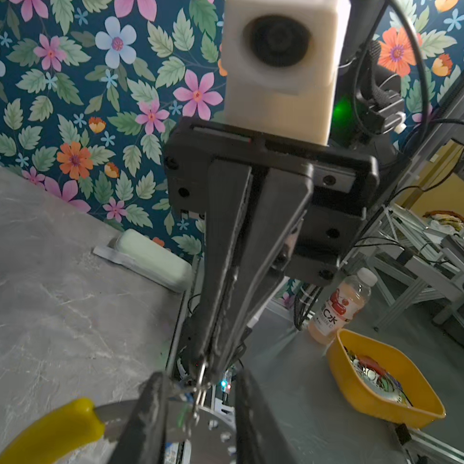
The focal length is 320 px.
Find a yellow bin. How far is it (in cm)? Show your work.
Location: (419, 415)
Endpoints: (328, 361), (441, 403)
Apparent size = √((441 - 328)² + (403 - 361)²) = 121 px
True size ≈ 26.0 cm
Distance = focal length × true size / apparent size = 320 × 26.0 / 121 = 68.8 cm
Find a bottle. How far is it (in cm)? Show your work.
Location: (350, 297)
Endpoints: (314, 337), (372, 272)
Apparent size = √((372 - 314)² + (337 - 272)²) = 87 px
True size ≈ 19.8 cm
Distance = focal length × true size / apparent size = 320 × 19.8 / 87 = 72.8 cm
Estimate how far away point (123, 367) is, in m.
0.48
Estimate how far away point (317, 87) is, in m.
0.11
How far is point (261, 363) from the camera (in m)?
0.62
